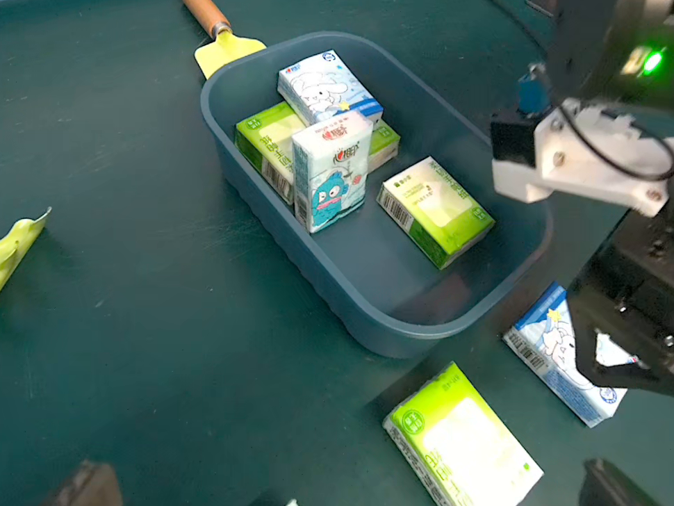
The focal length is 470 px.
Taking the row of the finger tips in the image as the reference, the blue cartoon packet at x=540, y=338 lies above it.
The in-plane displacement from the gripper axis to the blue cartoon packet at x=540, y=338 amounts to 12 centimeters right and 12 centimeters down.
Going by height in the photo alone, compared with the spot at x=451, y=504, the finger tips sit higher.
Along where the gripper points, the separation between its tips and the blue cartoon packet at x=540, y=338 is 17 centimeters.
